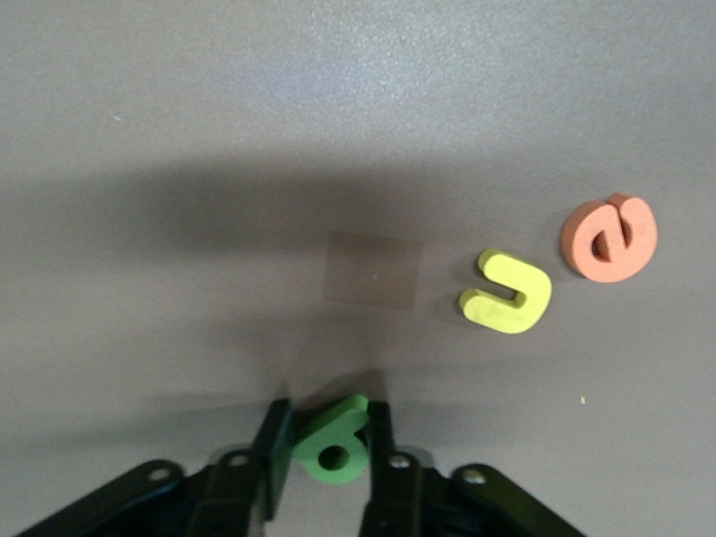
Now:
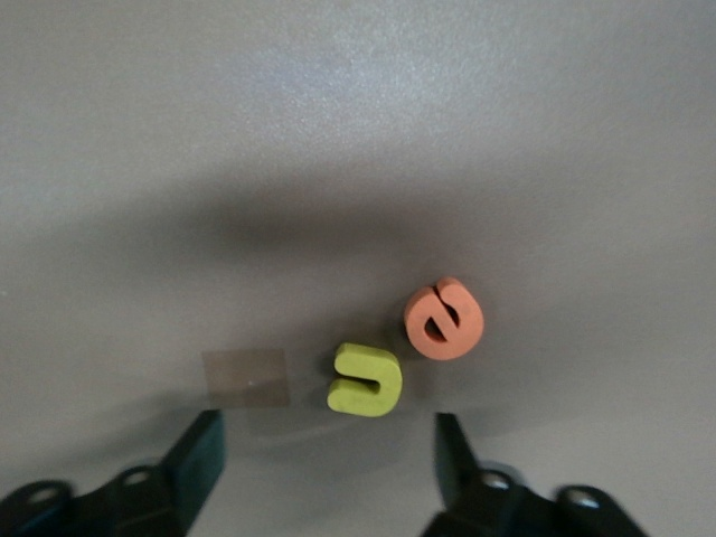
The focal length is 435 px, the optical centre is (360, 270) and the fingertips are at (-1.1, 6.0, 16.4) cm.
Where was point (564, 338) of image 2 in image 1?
out of view
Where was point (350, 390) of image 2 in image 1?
[490, 300]
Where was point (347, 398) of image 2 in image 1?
[485, 308]
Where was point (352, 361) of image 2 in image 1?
[504, 266]
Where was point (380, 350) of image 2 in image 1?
[531, 264]
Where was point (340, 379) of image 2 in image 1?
[477, 289]
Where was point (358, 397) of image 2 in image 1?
[498, 309]
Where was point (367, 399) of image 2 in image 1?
[507, 313]
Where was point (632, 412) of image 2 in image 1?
out of view
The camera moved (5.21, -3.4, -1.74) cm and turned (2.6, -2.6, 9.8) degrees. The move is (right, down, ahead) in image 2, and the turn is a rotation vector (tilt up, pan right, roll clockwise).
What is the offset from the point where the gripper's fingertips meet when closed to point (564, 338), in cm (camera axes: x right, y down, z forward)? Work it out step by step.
Same point in image 1: out of view, so can't triangulate
Depth by eye ≈ 15.2 cm
Right of the camera = (x - centre x) × depth / focal length = (564 - 360) × 15.2 / 435 = 7.1 cm
Down from the camera = (y - centre y) × depth / focal length = (338 - 270) × 15.2 / 435 = 2.4 cm
Offset = (right, down, depth) - fingertips = (7.1, 2.4, 15.2) - (-1.1, 6.0, 16.4) = (8.2, -3.6, -1.2) cm
If I closed now, would that point be between the fingertips? no
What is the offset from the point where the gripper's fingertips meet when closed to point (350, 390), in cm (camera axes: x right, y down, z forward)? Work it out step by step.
Same point in image 1: (490, 300)
Lens distortion: small
With the camera's turn undone = (490, 300) rotated by (-2.6, 2.6, -9.8) degrees = (517, 296)
Parallax in x = 517 - 350 = 167 px
Pixels from centre = 517 - 360 = 157 px
Depth = (focal length × move right - pixels from centre × move ahead) / parallax = (435 × 5.21 - 157 × (-1.74)) / 167 = (2266.35 - (-273.18)) / 167 = 2539.53 / 167 = 15.2 cm
Right of the camera = (x - centre x) × depth / focal length = (350 - 360) × 15.2 / 435 = -0.3 cm
Down from the camera = (y - centre y) × depth / focal length = (390 - 270) × 15.2 / 435 = 4.2 cm
Offset = (right, down, depth) - fingertips = (-0.3, 4.2, 15.2) - (-1.1, 6.0, 16.4) = (0.8, -1.8, -1.2) cm
If I closed now, would that point be between the fingertips? no
